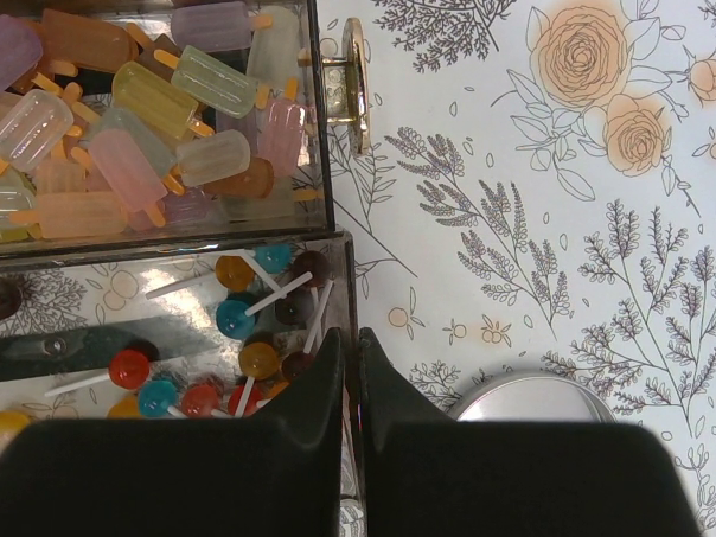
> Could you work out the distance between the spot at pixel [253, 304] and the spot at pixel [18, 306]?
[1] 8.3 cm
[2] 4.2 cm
1
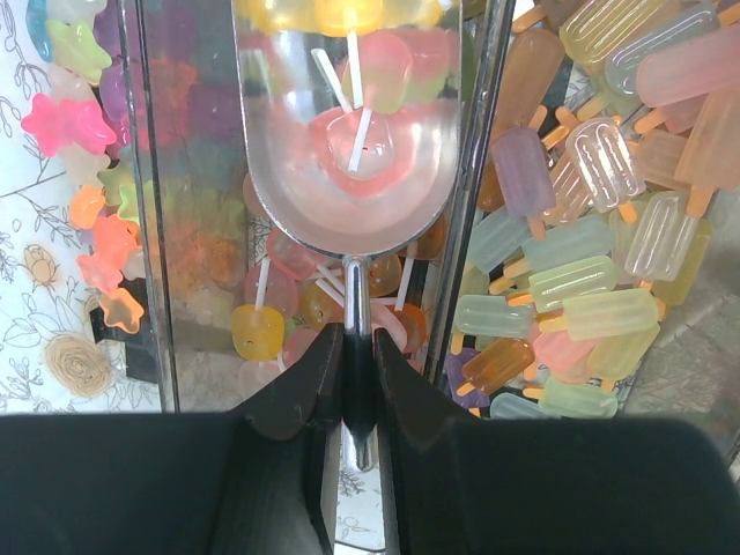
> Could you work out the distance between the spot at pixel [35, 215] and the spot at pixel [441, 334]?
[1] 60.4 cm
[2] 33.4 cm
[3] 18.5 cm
3
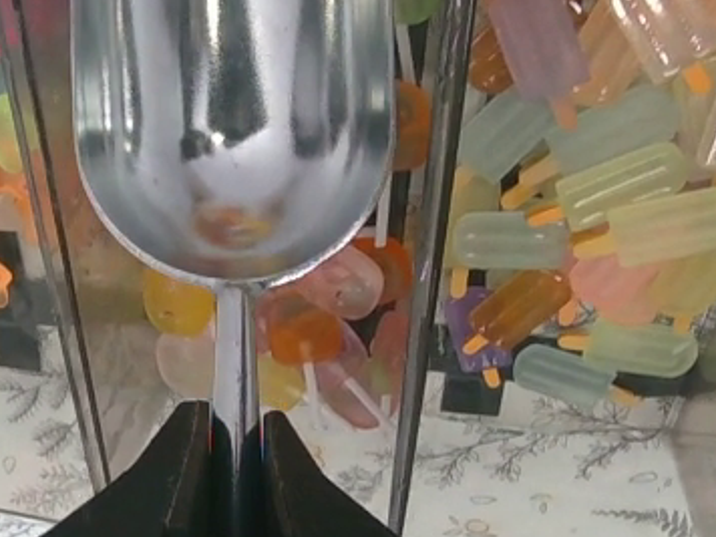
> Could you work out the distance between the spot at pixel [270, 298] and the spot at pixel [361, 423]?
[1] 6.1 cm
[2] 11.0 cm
1
